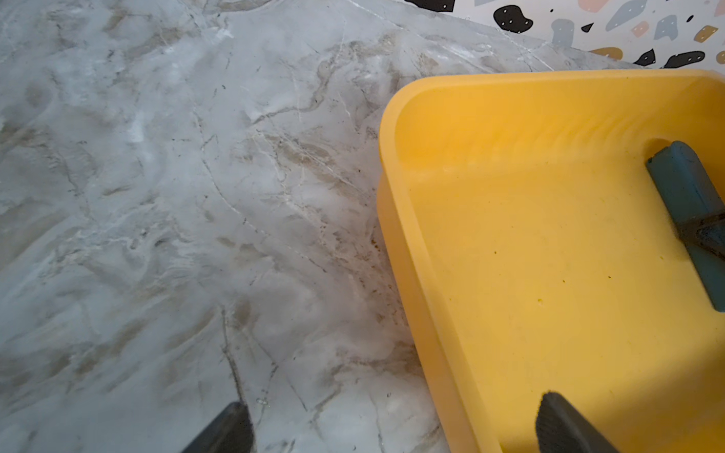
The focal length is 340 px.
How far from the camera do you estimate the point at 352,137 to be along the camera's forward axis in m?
0.247

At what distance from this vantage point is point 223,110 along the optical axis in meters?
0.234

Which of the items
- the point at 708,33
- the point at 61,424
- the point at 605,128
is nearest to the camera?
the point at 61,424

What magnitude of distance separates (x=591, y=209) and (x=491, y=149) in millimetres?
96

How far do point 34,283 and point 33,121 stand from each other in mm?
91

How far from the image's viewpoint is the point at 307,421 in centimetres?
17.1

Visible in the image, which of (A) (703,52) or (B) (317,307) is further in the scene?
(A) (703,52)

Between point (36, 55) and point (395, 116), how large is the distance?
226 millimetres

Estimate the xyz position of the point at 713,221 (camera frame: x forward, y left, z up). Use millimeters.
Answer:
(238, -263, 4)

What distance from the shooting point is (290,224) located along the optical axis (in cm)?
21.1

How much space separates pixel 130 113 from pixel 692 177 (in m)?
0.414

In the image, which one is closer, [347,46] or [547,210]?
[547,210]

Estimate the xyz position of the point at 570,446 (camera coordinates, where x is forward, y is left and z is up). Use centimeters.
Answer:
(7.4, -4.6, -4.6)

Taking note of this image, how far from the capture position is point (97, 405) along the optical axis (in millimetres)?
159

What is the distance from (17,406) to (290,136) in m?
0.178

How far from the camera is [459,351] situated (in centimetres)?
12.5

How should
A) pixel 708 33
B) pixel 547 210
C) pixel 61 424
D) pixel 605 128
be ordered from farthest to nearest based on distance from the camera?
pixel 708 33 → pixel 605 128 → pixel 547 210 → pixel 61 424

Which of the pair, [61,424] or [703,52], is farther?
[703,52]

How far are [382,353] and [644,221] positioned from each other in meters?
0.243

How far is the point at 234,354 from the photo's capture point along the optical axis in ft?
0.581

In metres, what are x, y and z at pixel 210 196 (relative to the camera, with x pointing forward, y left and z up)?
(0.208, 0.087, 0.016)

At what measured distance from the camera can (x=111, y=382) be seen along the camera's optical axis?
0.164 meters

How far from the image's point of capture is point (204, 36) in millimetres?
257
